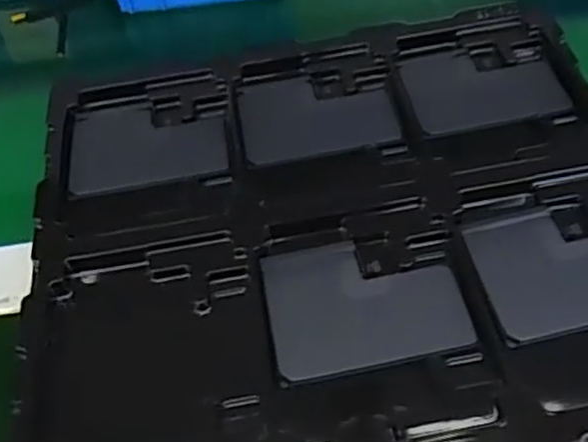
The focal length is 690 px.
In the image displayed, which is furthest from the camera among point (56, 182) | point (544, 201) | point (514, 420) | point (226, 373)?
point (56, 182)

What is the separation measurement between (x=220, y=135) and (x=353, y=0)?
16.3 cm

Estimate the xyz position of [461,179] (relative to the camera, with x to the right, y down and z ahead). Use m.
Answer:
(0.089, -0.022, 0.360)

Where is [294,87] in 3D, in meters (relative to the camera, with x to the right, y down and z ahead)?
(0.000, -0.084, 0.430)

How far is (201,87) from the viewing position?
43.6 cm

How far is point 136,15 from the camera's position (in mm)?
509

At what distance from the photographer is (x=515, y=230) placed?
1.128ft

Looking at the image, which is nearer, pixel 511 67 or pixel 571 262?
pixel 571 262

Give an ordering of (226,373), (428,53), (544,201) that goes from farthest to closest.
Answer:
(428,53)
(544,201)
(226,373)

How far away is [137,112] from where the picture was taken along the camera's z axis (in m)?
0.430

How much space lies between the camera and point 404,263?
34.1 centimetres

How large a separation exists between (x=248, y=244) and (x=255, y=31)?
21.0 cm

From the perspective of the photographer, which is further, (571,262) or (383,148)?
(383,148)

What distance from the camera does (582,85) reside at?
40.2cm

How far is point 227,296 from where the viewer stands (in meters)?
0.342

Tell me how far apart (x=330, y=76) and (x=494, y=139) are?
0.369 ft

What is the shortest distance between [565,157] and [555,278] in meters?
0.076

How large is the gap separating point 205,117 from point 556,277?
0.223 meters

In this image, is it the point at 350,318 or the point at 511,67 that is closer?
the point at 350,318

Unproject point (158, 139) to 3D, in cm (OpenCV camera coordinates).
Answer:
(-8.2, -4.9, 41.5)

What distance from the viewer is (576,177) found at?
357mm

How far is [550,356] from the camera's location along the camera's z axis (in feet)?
0.999

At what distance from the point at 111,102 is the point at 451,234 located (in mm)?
230
